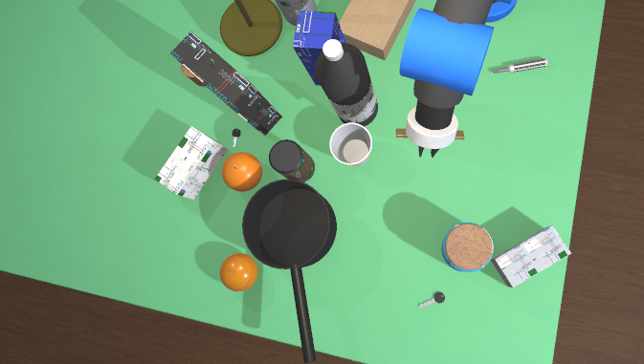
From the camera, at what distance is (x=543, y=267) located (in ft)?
3.049

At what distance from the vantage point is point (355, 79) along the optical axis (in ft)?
2.853

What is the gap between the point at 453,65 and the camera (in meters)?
0.676

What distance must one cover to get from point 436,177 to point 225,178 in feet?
1.397

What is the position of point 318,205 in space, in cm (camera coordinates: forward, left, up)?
(109.2, 0.8, -4.9)

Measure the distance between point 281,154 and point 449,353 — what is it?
493 mm

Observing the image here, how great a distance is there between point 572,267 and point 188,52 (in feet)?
4.464

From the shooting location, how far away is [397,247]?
1.051 meters

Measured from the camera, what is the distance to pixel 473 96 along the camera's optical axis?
107.1cm

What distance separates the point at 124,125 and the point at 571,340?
144.1 centimetres

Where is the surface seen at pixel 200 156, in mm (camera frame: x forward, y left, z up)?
(1073, 243, 52)

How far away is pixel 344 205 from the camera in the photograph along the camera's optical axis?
1085 millimetres

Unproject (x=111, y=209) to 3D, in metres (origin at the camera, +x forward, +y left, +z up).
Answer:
(1.182, 0.459, -0.060)

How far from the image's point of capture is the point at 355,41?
109.6 cm

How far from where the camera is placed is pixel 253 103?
99.6 centimetres

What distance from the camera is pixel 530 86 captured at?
3.450 ft

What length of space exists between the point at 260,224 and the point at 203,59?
35.3 centimetres
